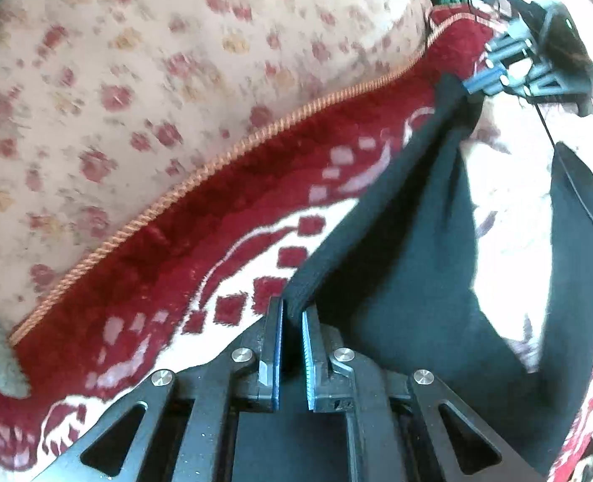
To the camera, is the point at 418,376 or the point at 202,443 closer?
the point at 202,443

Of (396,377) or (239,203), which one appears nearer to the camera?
(396,377)

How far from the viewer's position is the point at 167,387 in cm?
5.9

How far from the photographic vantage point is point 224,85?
0.200 m

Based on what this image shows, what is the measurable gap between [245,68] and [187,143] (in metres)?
0.093

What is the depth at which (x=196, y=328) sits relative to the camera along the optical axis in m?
0.162

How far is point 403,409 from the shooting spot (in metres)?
0.061

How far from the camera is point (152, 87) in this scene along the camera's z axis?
0.165 meters

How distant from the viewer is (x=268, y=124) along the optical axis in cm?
24.0

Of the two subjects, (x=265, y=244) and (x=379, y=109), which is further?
(x=379, y=109)

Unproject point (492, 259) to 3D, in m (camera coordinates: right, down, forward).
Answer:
(0.145, 0.013, 0.151)

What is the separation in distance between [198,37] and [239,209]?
0.172 meters

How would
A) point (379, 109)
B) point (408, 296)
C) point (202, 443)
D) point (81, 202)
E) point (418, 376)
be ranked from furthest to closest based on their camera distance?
1. point (379, 109)
2. point (81, 202)
3. point (408, 296)
4. point (418, 376)
5. point (202, 443)

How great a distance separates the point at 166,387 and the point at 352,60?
365 millimetres

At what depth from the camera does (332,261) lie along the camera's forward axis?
0.394ft

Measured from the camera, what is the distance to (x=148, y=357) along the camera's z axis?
6.01 inches

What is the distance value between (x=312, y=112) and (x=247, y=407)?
27.6 centimetres

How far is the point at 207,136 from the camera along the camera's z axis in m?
0.208

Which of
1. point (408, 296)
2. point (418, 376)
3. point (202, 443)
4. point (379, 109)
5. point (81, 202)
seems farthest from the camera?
point (379, 109)

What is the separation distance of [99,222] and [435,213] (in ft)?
0.844

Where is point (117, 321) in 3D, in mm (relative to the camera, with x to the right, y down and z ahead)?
(-152, 68, 174)

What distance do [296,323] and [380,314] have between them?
0.161 feet

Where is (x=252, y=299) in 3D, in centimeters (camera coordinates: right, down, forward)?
(-3.0, 3.9, 16.8)
